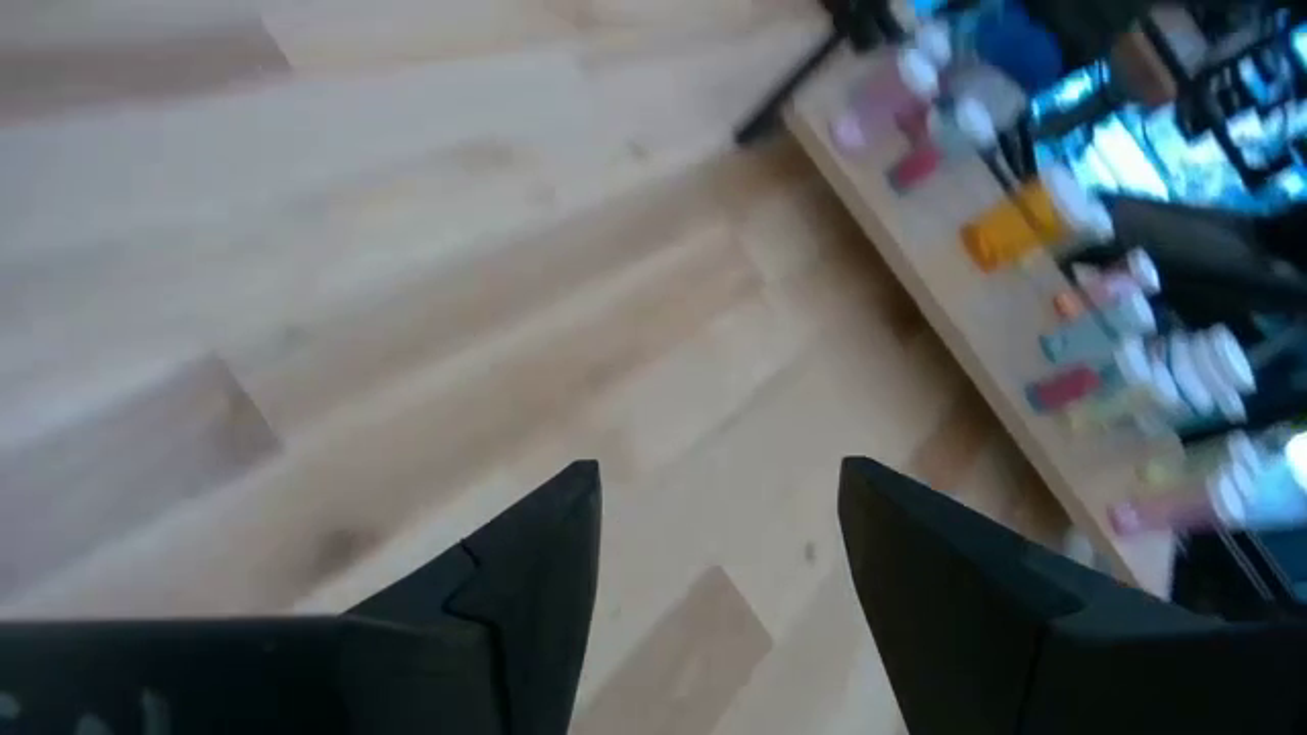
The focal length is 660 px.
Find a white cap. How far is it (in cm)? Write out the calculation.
Location: (920, 74)
Edges: (898, 53), (938, 93)
Size in pixels = √((938 − 898)² + (93 − 53)²) = 57 px
True size ≈ 3.2 cm
Depth = focal length × true size ÷ size in pixels = 660 × 3.2 ÷ 57 = 37.1 cm
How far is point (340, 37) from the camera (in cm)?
28.5
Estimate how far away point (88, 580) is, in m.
0.176
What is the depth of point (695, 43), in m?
0.440
